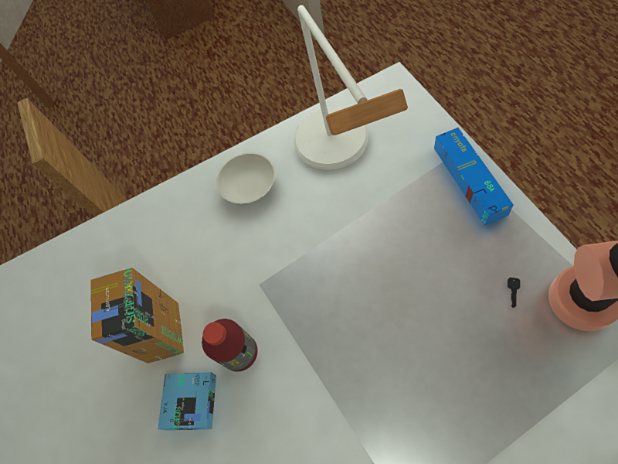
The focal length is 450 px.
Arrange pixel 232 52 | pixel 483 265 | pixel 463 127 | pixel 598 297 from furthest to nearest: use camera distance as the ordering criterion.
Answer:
1. pixel 232 52
2. pixel 463 127
3. pixel 483 265
4. pixel 598 297

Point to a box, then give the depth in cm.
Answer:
(188, 401), 69.1 cm

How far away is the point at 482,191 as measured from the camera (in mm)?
763

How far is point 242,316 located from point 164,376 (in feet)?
0.500

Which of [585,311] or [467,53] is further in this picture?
[467,53]

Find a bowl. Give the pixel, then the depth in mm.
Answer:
(246,178), 895 mm

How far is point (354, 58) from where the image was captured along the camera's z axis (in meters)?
2.268

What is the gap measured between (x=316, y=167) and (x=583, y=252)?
0.474 m

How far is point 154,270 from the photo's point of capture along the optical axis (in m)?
0.837

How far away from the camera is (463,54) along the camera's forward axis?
85.39 inches

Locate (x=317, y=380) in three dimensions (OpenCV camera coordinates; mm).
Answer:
(13, 232, 703)

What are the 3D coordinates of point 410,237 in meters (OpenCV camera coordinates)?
(0.178, 0.009, 0.788)

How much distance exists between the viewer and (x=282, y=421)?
0.683 m

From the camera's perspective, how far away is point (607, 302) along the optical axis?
2.016 ft

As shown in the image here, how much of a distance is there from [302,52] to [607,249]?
2064 millimetres

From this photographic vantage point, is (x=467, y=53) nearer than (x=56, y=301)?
No

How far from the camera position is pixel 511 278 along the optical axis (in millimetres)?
724

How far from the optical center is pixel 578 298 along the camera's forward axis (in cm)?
64.6

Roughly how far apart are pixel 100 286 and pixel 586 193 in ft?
5.840
